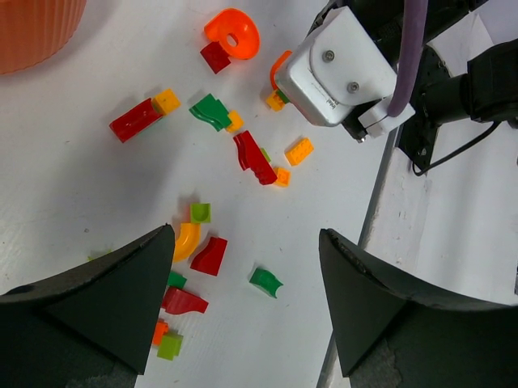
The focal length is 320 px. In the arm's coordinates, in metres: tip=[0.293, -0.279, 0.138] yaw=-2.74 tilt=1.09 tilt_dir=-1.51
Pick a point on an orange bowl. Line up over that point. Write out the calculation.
Orange bowl: pixel (36, 27)
Spot straight below the gripper: (164, 231)
Offset right in the picture ≈ -0.091 m
Offset up in the picture ≈ 0.101 m
Picture right, in the arm's axes = (cos(yaw), sin(yaw)) = (cos(-2.74), sin(-2.74)) = (-0.920, -0.391)
Picture up, in the arm's axes = (-sin(yaw), cos(yaw)) = (0.391, -0.920)
Move = offset right × picture right + offset up × picture up = -0.091 × (-0.920, -0.391) + 0.101 × (0.391, -0.920) = (0.123, -0.057) m
Target = tip + move = (0.293, -0.279) + (0.123, -0.057) = (0.416, -0.336) m
Distance to move = √(0.123² + (-0.057)²) = 0.136 m
Lined up already (within 0.02 m)? 0.136 ≥ 0.02, so no
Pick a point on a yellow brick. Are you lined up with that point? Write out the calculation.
Yellow brick: pixel (297, 153)
Spot straight below the gripper: (164, 231)
Offset right in the picture ≈ 0.134 m
Offset up in the picture ≈ 0.083 m
Picture right, in the arm's axes = (cos(yaw), sin(yaw)) = (cos(-2.74), sin(-2.74)) = (-0.920, -0.391)
Picture up, in the arm's axes = (-sin(yaw), cos(yaw)) = (0.391, -0.920)
Move = offset right × picture right + offset up × picture up = 0.134 × (-0.920, -0.391) + 0.083 × (0.391, -0.920) = (-0.091, -0.129) m
Target = tip + move = (0.293, -0.279) + (-0.091, -0.129) = (0.202, -0.408) m
Distance to move = √((-0.091)² + (-0.129)²) = 0.158 m
Lined up (within 0.02 m)? 0.158 ≥ 0.02, so no
